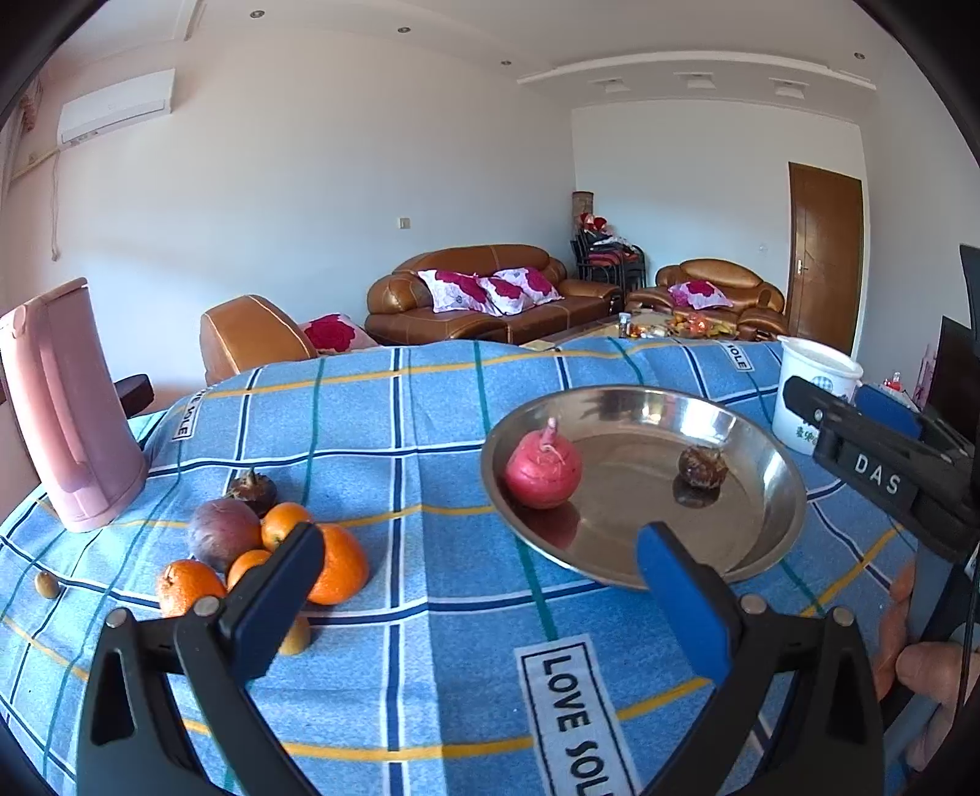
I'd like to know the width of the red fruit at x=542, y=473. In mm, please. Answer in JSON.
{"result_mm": 50}
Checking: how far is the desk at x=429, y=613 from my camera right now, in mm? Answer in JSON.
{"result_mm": 171}
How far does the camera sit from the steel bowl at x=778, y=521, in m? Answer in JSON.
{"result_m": 0.18}
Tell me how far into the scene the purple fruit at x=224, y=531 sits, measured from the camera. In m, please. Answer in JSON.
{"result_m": 0.18}
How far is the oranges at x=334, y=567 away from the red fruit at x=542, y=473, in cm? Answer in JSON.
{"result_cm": 13}
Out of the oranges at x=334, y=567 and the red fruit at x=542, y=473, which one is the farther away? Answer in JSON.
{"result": "red fruit"}
